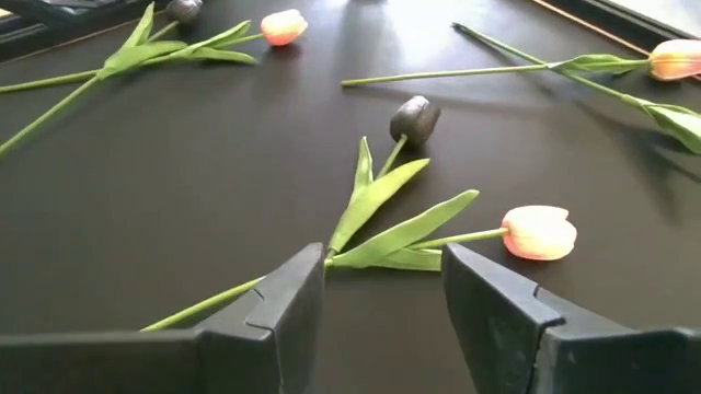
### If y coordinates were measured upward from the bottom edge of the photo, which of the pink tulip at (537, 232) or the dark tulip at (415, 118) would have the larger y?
The dark tulip

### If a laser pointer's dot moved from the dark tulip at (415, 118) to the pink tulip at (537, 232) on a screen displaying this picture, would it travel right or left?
Right

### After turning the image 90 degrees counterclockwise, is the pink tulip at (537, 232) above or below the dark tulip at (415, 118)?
Above

